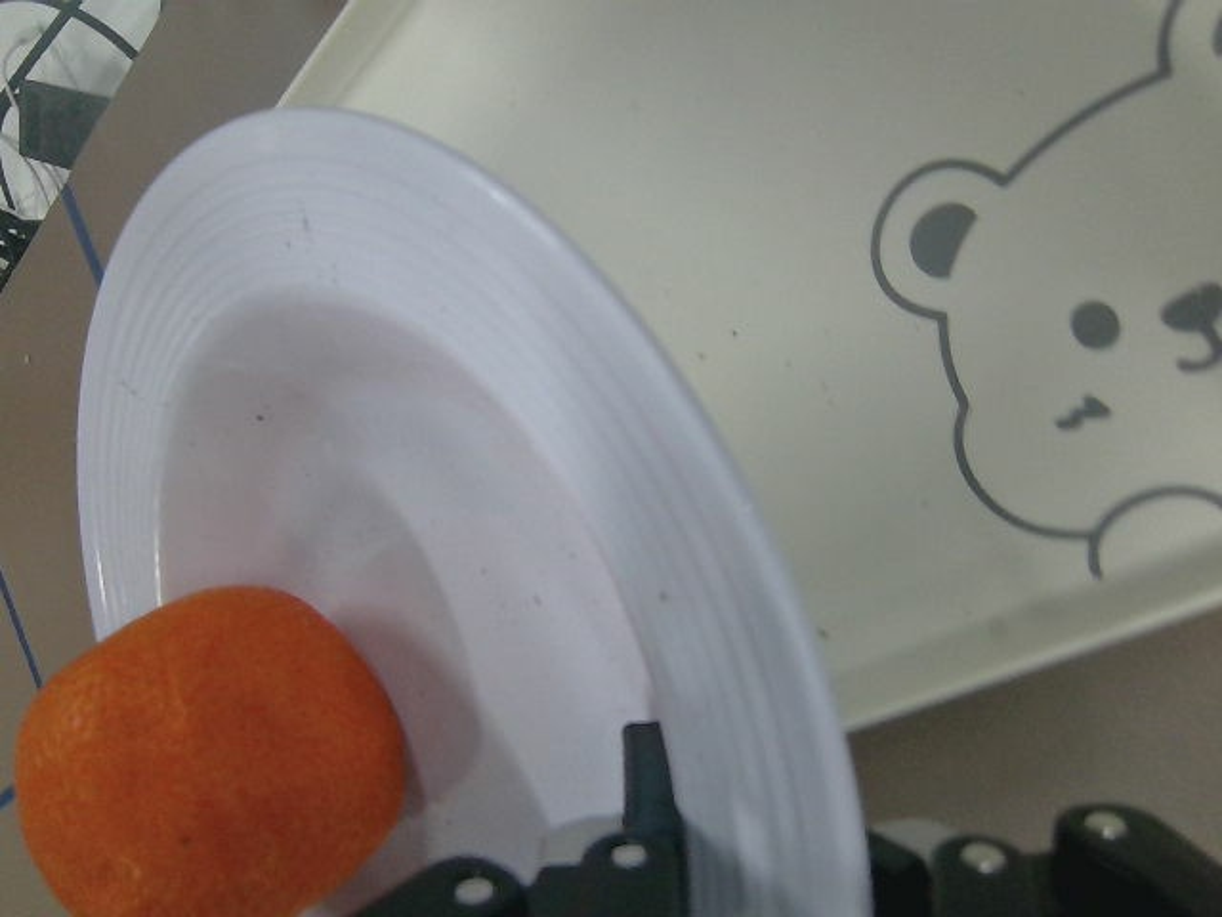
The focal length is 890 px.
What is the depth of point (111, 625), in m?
0.240
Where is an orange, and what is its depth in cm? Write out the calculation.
Location: (214, 763)
Edge pixels: (18, 751), (403, 751)
Span in the image = 403 − 18 = 385 px
Real span ≈ 8.4 cm
Distance from the camera = focal length × real span ÷ span in the image = 890 × 8.4 ÷ 385 = 19.4 cm
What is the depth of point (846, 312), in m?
0.226
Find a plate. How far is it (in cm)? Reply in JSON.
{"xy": [371, 400], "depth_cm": 17.4}
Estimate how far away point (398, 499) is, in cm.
18.9
